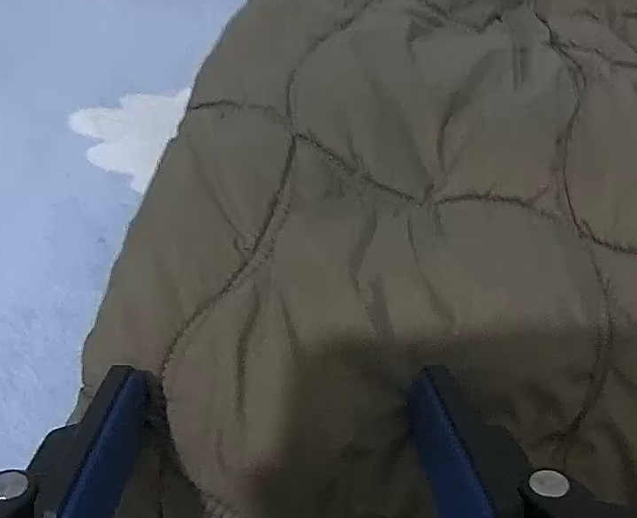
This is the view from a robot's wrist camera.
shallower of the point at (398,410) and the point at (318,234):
The point at (398,410)
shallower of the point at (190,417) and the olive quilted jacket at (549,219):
The point at (190,417)
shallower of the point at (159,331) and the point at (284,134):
The point at (159,331)
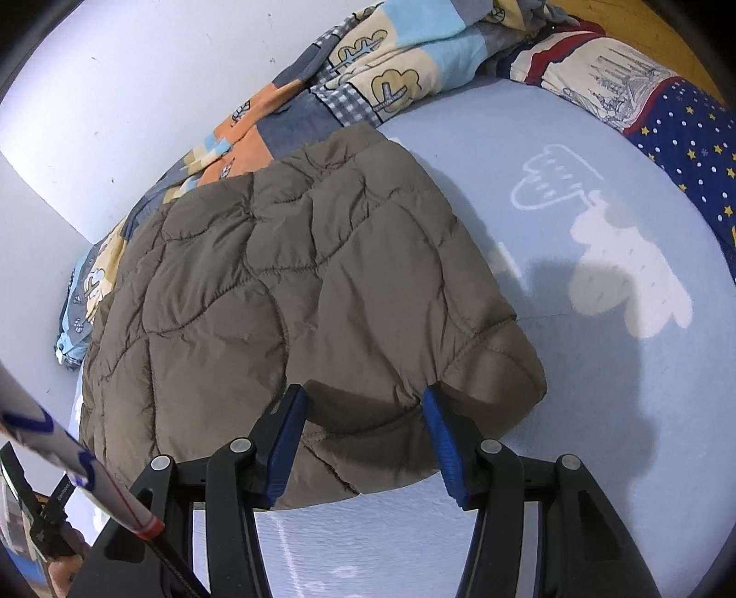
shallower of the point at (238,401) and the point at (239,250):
The point at (238,401)
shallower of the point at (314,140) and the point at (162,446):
The point at (162,446)
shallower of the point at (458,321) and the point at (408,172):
The point at (458,321)
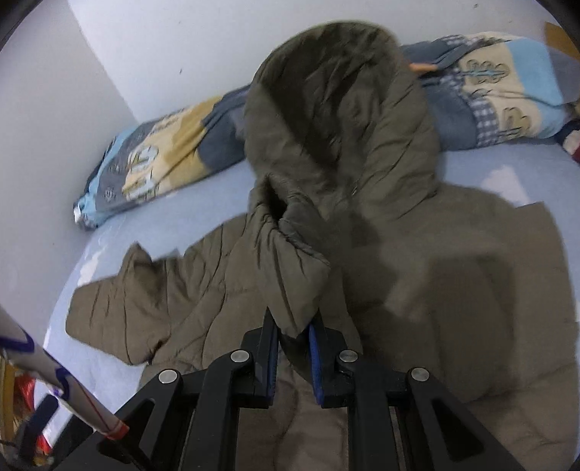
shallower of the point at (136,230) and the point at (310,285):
The point at (310,285)
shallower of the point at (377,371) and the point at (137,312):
The point at (377,371)
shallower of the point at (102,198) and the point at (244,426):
The point at (244,426)
